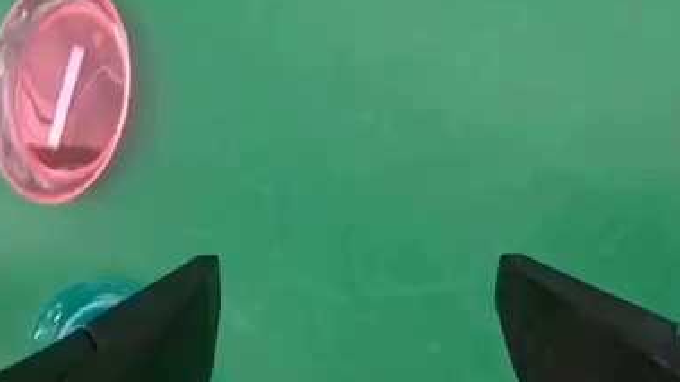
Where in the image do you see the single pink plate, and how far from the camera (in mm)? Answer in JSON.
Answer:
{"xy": [60, 85], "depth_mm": 402}

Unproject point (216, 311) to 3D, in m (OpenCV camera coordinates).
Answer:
(-0.022, 0.022, 0.103)

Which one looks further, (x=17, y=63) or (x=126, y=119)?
(x=17, y=63)

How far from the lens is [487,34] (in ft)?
0.877

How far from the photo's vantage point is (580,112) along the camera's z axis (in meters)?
0.249

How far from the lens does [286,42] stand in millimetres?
318

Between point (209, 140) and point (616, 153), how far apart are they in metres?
0.216

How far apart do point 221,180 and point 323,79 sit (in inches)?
3.41

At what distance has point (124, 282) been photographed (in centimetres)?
37.4

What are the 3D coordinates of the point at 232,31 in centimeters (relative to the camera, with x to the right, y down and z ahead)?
(-6.4, -9.4, 33.5)

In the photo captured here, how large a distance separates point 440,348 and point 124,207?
8.75 inches

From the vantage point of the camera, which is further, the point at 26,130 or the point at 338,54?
the point at 26,130

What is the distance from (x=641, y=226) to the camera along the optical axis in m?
0.239

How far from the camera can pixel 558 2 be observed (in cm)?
25.3

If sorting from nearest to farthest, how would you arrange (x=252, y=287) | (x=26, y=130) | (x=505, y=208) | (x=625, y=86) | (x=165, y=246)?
(x=625, y=86)
(x=505, y=208)
(x=252, y=287)
(x=165, y=246)
(x=26, y=130)

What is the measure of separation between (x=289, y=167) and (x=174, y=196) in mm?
85

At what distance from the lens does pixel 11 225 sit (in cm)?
43.1

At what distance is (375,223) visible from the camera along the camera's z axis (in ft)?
0.960
